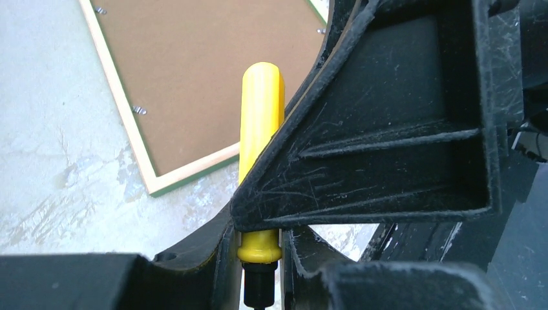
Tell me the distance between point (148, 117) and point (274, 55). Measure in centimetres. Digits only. 19.6
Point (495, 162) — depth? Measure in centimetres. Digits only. 7.2
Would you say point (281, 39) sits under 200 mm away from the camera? No
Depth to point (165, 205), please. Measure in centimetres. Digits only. 33.3
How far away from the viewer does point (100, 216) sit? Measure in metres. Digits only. 0.326
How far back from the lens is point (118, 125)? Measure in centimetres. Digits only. 36.5
